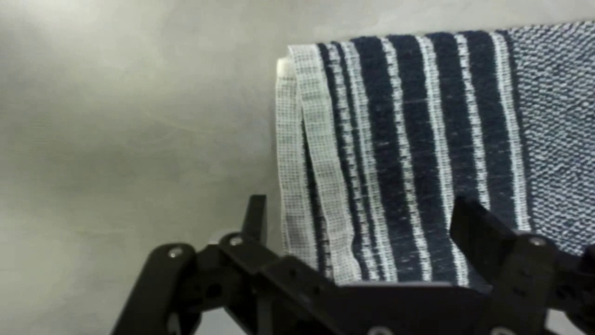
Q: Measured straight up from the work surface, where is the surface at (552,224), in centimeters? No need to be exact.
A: It's 2 cm up.
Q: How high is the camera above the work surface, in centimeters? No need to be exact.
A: The camera is at 18 cm.
